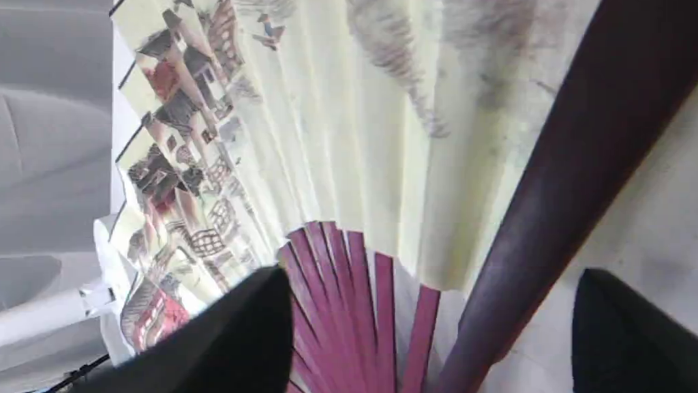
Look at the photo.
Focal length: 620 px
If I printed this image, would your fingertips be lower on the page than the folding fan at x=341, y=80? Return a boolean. True
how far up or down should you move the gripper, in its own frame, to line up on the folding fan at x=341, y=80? Up 1.2 inches
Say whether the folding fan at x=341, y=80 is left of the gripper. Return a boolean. True
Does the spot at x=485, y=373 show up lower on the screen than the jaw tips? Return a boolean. True
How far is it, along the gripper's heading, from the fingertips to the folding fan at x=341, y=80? 3.0 inches
